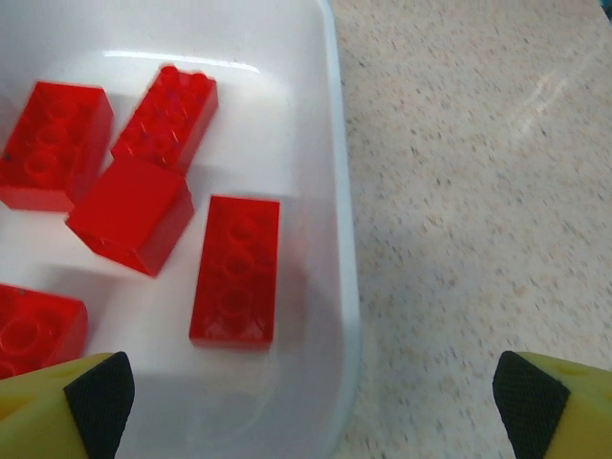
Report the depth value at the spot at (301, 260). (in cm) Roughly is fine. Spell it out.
seventeen centimetres
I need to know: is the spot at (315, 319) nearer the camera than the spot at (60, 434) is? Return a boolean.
false
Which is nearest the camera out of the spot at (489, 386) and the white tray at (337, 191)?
the white tray at (337, 191)
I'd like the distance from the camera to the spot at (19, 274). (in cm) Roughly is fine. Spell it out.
sixteen centimetres
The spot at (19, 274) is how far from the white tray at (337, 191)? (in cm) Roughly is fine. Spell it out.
fourteen centimetres
